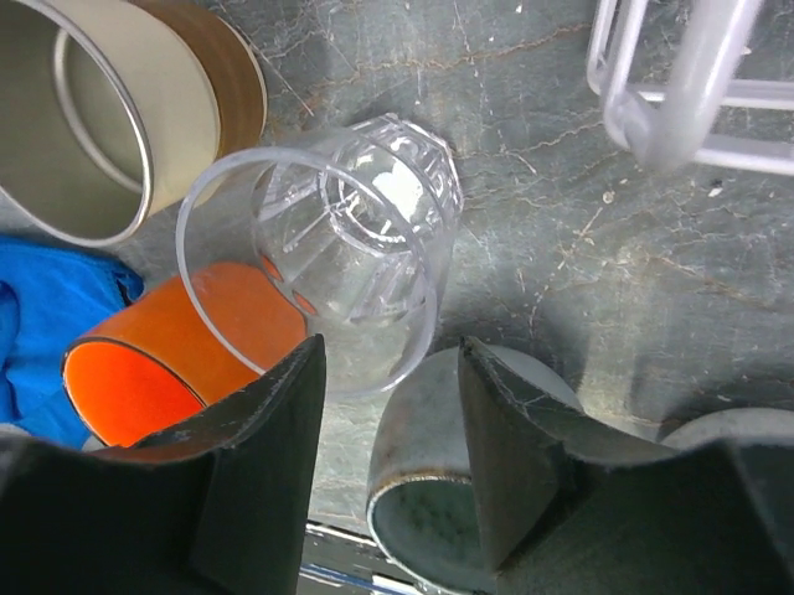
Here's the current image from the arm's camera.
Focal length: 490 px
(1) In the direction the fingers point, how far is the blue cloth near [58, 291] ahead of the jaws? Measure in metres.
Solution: Around 0.125 metres.
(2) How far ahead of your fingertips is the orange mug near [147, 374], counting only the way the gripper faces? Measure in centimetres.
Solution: Around 4.7 centimetres.
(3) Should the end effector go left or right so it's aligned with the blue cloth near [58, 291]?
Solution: Left.
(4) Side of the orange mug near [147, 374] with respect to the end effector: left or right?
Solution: Left.
